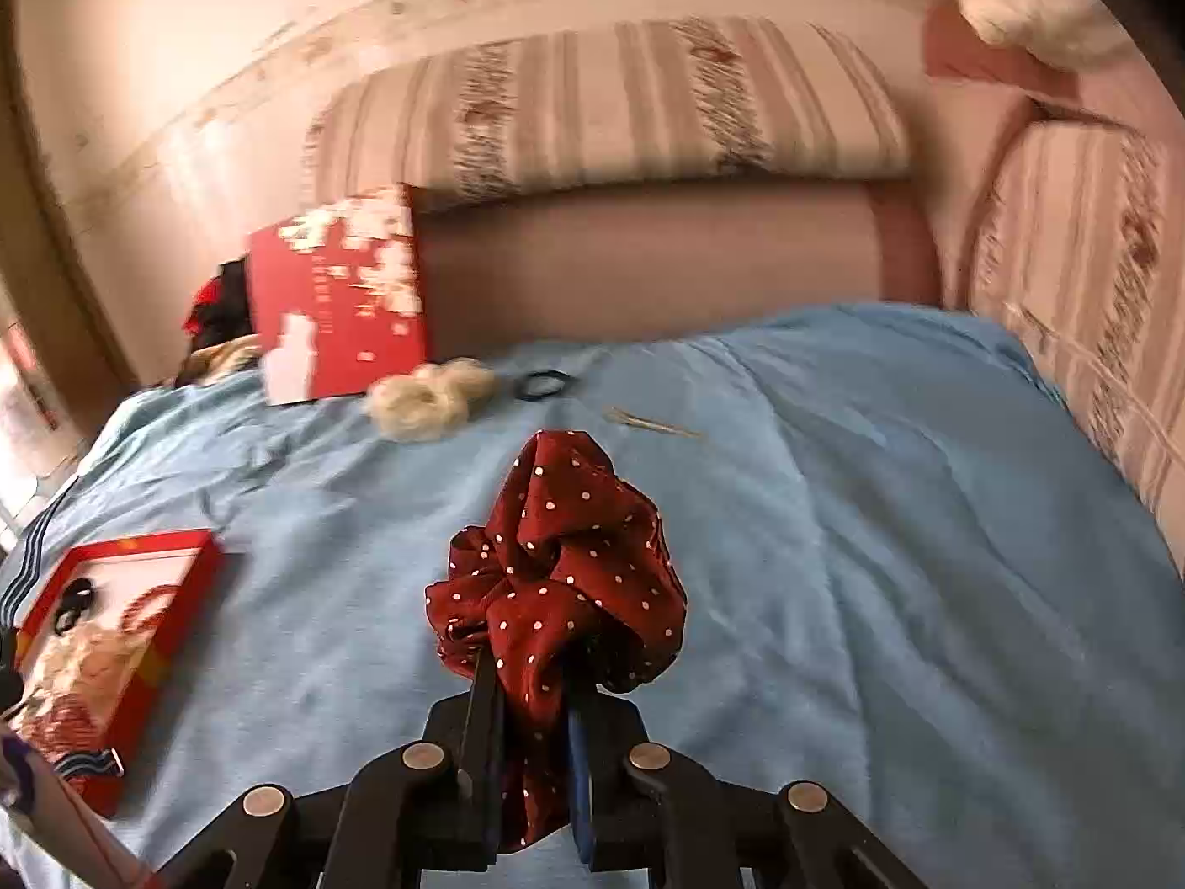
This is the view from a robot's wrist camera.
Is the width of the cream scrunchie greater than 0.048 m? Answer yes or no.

Yes.

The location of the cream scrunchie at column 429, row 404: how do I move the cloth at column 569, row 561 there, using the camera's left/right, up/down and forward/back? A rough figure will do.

Left by 0.10 m; up by 0.12 m; forward by 0.36 m.

